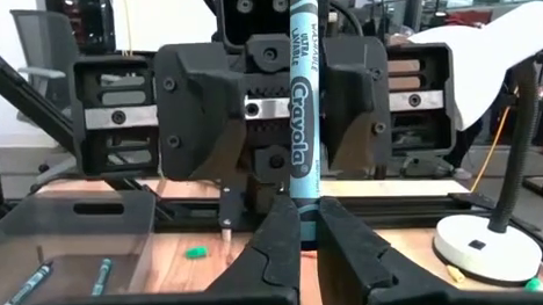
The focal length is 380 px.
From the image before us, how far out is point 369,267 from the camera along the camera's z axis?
2.60 inches

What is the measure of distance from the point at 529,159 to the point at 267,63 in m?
3.88

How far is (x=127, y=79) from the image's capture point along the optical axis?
18.5cm

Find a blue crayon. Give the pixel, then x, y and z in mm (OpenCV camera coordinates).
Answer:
[299,93], at (8, -17, 109)

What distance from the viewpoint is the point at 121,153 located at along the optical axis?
0.610 feet

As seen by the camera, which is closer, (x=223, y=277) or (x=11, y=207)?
(x=223, y=277)

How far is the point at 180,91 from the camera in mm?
157

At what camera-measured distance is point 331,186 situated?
2.268 ft

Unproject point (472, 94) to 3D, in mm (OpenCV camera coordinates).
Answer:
(219, -63, 402)

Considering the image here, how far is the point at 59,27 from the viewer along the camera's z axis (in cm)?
253.9

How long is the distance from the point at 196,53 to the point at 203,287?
319mm

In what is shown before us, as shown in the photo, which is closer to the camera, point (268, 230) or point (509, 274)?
point (268, 230)

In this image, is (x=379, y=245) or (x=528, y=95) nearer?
(x=379, y=245)

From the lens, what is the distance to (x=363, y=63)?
0.17 metres

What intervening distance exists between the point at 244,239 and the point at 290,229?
0.44m

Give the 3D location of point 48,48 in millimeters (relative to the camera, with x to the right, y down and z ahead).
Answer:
(-1420, -665, 2399)

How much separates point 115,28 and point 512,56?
2684 mm

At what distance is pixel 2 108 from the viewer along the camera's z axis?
3041mm
